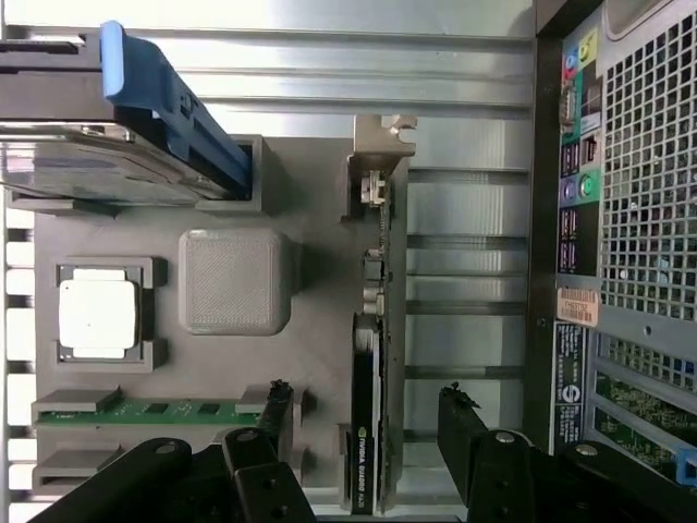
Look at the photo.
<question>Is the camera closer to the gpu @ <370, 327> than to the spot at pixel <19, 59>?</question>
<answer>No</answer>
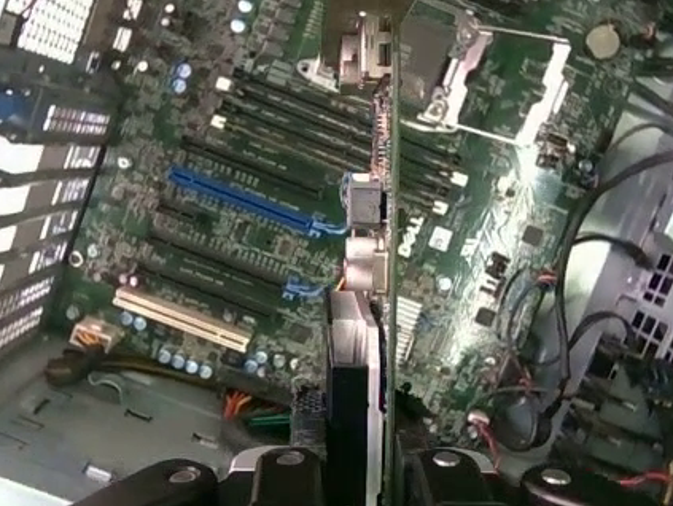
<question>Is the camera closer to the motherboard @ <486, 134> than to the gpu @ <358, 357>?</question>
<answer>No</answer>
